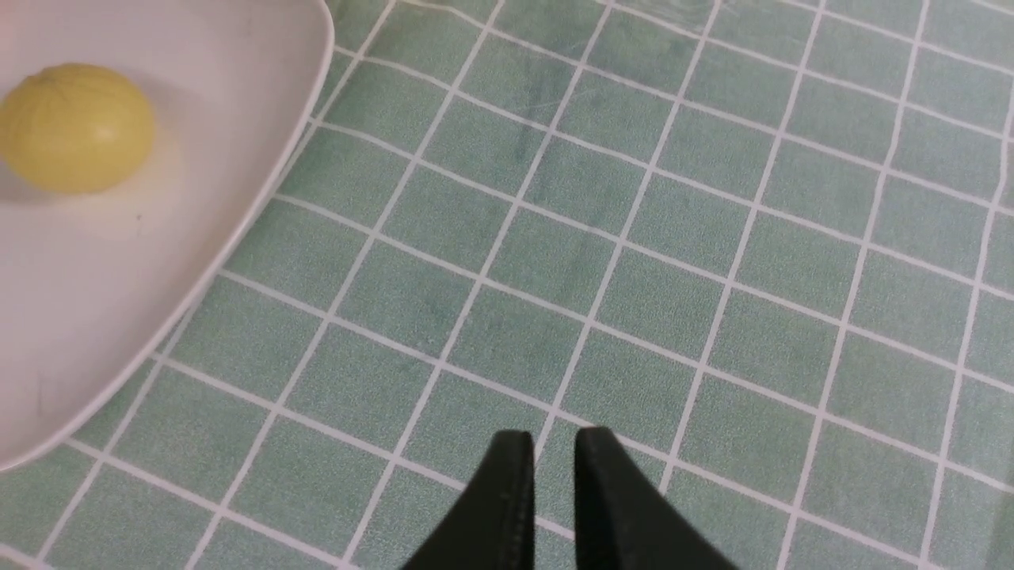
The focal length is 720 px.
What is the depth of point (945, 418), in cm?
28.4
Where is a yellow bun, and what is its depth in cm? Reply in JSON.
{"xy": [75, 128], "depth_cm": 27.2}
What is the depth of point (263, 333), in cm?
28.8
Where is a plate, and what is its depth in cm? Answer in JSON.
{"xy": [96, 278], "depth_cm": 29.1}
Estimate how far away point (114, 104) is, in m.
0.280
